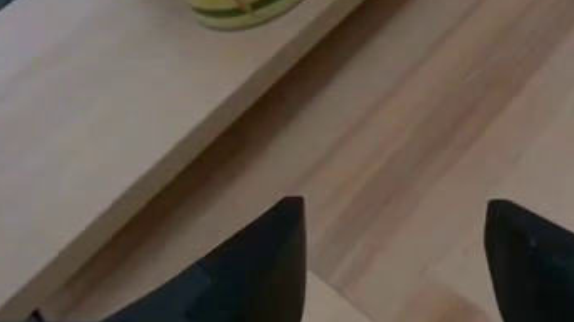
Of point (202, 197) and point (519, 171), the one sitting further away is point (202, 197).
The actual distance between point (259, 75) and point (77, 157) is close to 8.1 cm.
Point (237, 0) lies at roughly 22.9 cm from the camera.
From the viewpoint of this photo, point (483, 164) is 21.0 cm away.
